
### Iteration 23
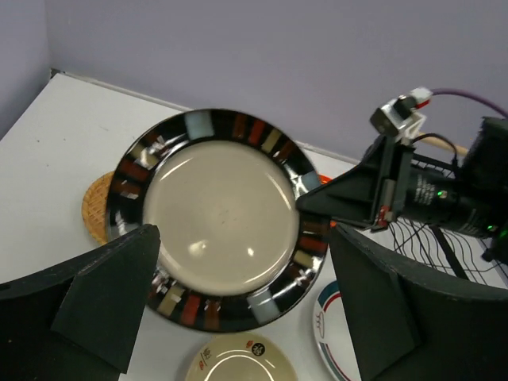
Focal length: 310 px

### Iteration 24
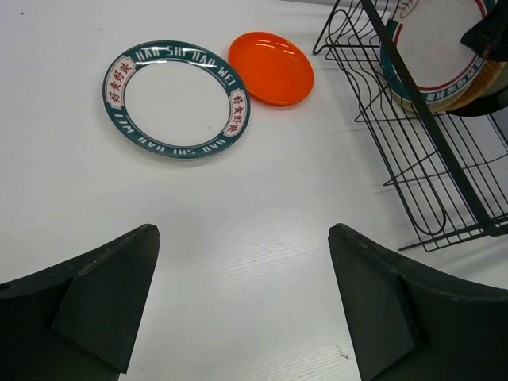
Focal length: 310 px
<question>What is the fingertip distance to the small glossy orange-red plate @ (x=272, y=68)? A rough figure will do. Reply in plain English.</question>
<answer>Distance is 44 centimeters.</answer>
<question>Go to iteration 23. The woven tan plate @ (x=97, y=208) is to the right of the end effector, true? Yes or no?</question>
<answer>no</answer>
